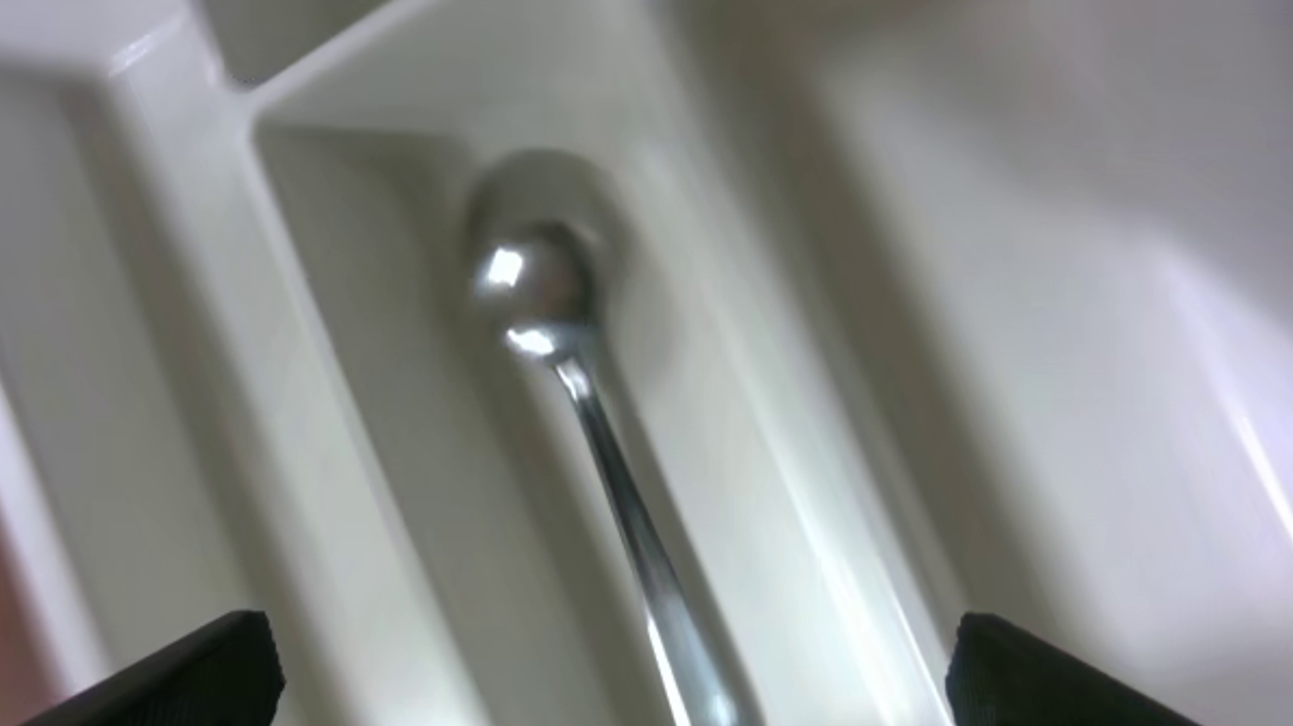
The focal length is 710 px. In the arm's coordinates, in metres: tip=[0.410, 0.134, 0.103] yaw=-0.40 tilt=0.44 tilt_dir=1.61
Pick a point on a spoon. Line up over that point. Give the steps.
Spoon: at (533, 272)
Spot straight below the gripper: (683, 502)
Gap right in the picture ≈ -0.041 m
Gap up in the picture ≈ 0.064 m
Picture right, in the arm's axes = (cos(yaw), sin(yaw)) = (cos(-0.40), sin(-0.40)) = (0.921, -0.389)
Picture up, in the arm's axes = (-sin(yaw), cos(yaw)) = (0.389, 0.921)
Move = gap right × picture right + gap up × picture up = -0.041 × (0.921, -0.389) + 0.064 × (0.389, 0.921) = (-0.013, 0.075) m
New position = tip + move = (0.410, 0.134) + (-0.013, 0.075) = (0.397, 0.209) m
Distance to move = √((-0.013)² + 0.075²) = 0.076 m
Already lined up (within 0.02 m)? 0.076 ≥ 0.02, so no
